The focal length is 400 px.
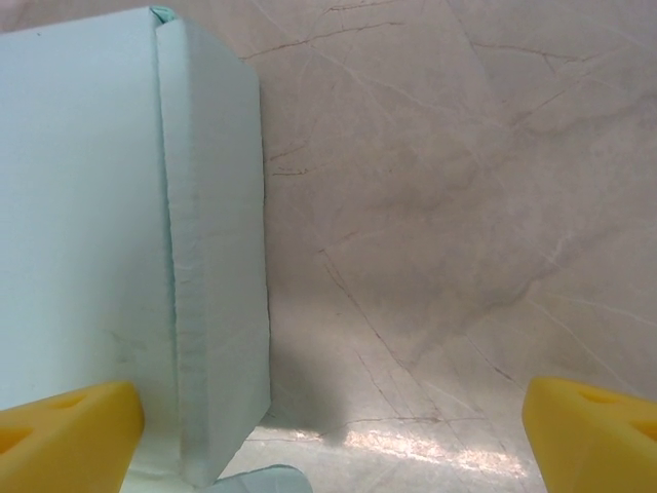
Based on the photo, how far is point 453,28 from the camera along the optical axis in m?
0.103

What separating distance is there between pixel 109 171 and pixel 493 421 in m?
0.117

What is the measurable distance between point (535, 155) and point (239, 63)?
0.080m

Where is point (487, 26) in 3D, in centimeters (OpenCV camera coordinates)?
(4.1, -5.6, 10.1)

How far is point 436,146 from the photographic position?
0.107 metres

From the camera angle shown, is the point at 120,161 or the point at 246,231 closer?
the point at 120,161

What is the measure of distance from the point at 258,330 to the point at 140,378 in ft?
0.115

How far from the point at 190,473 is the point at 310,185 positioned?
8.0 centimetres

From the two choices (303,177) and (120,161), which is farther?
(303,177)

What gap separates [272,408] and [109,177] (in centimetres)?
8.4

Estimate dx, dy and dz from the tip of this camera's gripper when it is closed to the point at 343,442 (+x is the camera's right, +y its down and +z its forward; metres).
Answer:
(0.005, 0.025, 0.031)

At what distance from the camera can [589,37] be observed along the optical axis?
9.5cm

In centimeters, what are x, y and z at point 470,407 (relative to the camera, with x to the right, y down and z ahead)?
(4.1, 4.4, 11.2)

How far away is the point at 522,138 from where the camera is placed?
0.101 metres

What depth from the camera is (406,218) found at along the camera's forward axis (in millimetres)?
111

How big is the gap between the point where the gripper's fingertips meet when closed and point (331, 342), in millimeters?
29

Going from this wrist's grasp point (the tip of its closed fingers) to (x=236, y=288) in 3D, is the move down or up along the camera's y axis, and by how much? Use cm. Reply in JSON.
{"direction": "up", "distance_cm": 2.5}

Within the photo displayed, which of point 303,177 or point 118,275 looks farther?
point 303,177

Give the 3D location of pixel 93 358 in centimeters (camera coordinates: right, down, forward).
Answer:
(-5.5, 2.7, 9.6)

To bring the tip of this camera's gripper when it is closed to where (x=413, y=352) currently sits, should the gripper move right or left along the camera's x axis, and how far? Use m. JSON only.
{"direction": "right", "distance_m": 0.024}

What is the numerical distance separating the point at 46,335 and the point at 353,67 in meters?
0.106

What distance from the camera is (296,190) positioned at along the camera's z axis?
11.9 cm

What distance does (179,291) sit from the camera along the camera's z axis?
8.9 centimetres

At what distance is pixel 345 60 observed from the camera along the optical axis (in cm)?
11.2

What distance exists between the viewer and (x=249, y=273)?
0.113 m
